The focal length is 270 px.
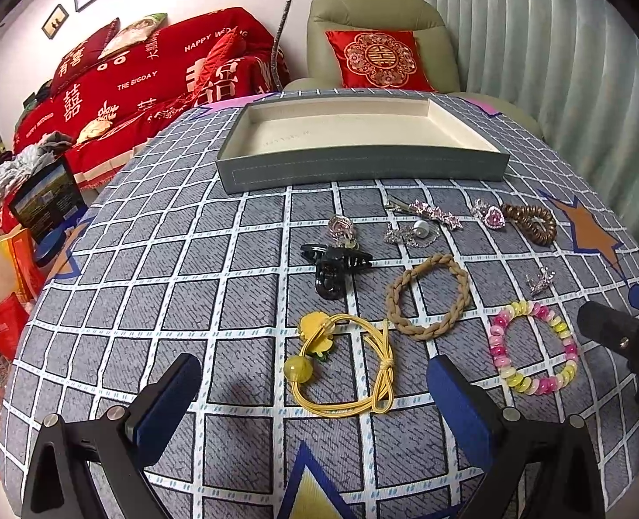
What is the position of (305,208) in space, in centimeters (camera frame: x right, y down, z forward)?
(-1.1, -4.0, 20.6)

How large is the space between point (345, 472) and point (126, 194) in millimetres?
343

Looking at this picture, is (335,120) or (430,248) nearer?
(430,248)

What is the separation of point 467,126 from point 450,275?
0.801 feet

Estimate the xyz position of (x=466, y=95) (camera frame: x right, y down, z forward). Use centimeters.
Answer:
(65.2, -74.2, 90.9)

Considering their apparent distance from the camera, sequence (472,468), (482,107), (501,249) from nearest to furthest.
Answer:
(472,468), (501,249), (482,107)

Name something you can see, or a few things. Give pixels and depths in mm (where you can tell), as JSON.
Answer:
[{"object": "empty grey tray", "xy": [362, 172], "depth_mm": 226}, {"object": "green armchair", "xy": [379, 10]}, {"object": "pink-and-yellow bead bracelet", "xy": [532, 347]}, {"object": "red sofa", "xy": [135, 84], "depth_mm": 1108}, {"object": "yellow hair tie", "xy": [340, 368]}, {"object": "braided tan band", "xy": [427, 303]}]

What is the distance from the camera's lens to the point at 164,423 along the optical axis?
65 millimetres

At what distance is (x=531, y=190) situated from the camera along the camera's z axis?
233mm

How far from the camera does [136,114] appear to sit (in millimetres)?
1134

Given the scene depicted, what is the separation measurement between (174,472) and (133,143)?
1.238 metres

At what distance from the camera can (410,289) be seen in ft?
0.500

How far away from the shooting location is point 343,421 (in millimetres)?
105

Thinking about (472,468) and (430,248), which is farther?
(430,248)

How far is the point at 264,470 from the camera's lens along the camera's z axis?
88mm

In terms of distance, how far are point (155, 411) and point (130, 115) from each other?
1.793 meters

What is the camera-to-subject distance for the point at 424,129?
0.327m

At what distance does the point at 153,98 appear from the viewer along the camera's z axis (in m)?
1.171
